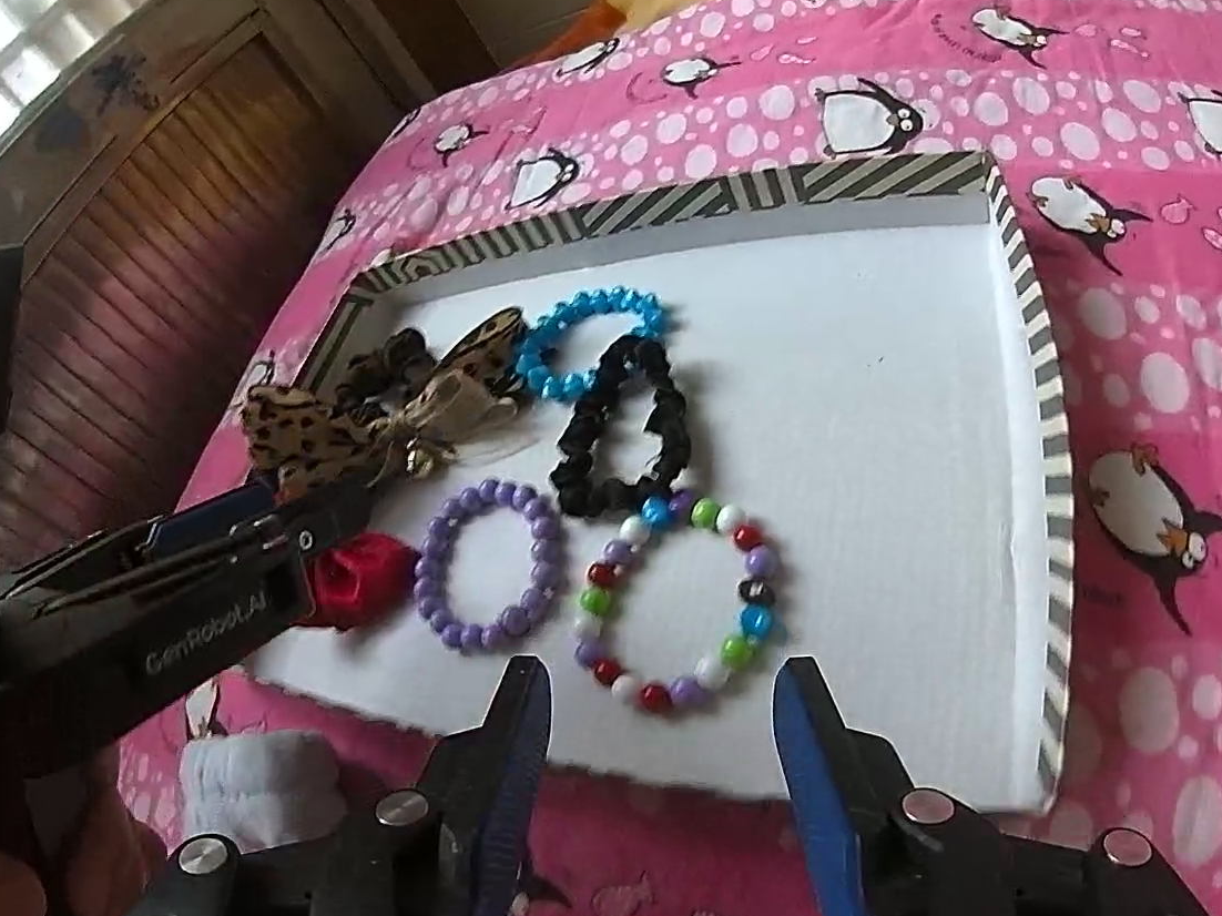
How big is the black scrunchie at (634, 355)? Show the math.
Real size: about 6.5 cm
Edges: (597, 517), (665, 350)
Size in the image = sqrt((665 - 597)^2 + (517 - 350)^2) = 180 px
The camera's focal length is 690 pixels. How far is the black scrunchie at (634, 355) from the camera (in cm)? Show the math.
Depth = focal length * real size / size in the image = 690 * 6.5 / 180 = 24.9 cm
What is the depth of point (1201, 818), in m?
0.121
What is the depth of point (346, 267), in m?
0.410
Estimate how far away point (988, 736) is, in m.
0.158
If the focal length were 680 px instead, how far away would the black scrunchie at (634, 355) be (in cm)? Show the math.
Depth = focal length * real size / size in the image = 680 * 6.5 / 180 = 24.6 cm
